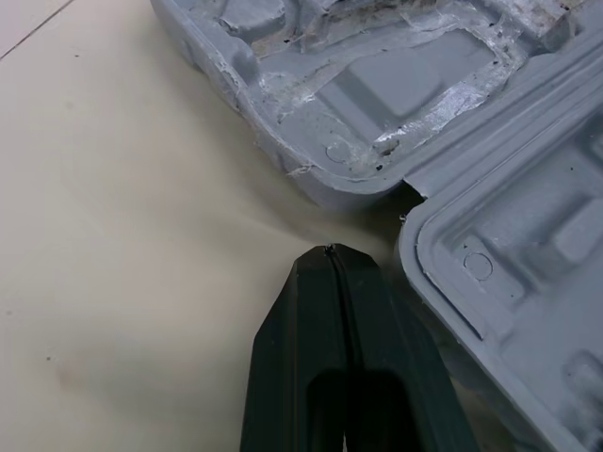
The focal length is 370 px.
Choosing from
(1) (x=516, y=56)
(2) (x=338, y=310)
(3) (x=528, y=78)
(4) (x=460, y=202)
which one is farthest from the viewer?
(1) (x=516, y=56)

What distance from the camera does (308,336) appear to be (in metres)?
0.060

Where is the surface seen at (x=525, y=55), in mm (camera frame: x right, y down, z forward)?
(83, -64, 135)

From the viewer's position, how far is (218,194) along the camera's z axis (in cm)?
11.4

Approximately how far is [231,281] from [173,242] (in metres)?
0.021

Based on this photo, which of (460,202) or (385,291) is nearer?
(385,291)

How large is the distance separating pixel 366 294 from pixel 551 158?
8.3 cm

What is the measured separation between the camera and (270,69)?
4.96 inches

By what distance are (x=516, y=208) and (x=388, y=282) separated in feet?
0.181

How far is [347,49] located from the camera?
0.129 meters

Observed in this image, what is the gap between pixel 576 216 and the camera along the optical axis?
0.347 ft

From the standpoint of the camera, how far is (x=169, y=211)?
111 millimetres

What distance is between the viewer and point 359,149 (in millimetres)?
116

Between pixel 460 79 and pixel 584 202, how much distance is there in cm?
5.6

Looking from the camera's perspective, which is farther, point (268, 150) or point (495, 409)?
point (268, 150)

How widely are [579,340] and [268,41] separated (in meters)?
0.129

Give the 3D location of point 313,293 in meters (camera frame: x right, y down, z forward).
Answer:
(0.002, 0.012, 0.068)

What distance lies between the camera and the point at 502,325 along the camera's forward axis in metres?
0.085

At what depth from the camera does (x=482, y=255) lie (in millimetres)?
100

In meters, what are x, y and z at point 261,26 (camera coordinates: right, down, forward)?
(-0.013, -0.068, 0.125)

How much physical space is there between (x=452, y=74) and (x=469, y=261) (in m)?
0.070

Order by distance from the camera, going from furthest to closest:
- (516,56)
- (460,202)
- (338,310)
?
(516,56)
(460,202)
(338,310)

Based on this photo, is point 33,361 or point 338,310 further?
point 33,361
